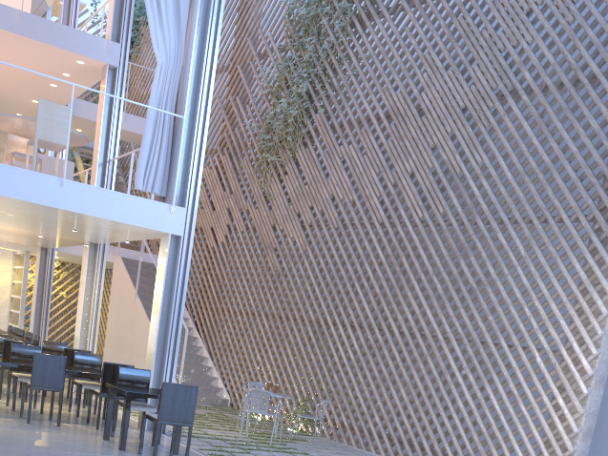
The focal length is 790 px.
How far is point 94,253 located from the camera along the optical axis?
675 centimetres

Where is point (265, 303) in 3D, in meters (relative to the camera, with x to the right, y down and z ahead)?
(-0.34, 0.66, 7.30)

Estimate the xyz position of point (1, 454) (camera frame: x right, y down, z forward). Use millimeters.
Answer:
(-1373, 974, 3410)

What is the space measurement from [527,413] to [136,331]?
4.51 meters

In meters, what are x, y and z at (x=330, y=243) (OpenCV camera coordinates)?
(0.22, 0.14, 6.71)

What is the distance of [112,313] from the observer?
8643 mm

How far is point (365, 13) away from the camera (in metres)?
7.00

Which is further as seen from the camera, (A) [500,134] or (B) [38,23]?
(B) [38,23]

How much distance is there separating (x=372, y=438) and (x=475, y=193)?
185 centimetres

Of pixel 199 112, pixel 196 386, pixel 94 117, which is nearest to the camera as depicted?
pixel 196 386

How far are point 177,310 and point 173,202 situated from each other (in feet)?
2.07

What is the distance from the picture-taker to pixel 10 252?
32.7 ft

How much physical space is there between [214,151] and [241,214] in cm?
101

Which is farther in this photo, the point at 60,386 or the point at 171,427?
the point at 171,427

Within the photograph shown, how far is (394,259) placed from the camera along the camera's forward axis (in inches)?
239

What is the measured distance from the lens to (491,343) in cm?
513

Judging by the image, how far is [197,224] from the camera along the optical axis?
28.2 feet

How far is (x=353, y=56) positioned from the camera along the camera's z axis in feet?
22.9

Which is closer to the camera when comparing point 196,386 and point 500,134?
point 196,386

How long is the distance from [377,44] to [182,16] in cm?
195

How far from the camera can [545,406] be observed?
474cm

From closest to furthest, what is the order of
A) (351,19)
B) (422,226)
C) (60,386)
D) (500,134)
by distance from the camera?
(60,386), (500,134), (422,226), (351,19)

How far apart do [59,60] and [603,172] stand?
430 centimetres
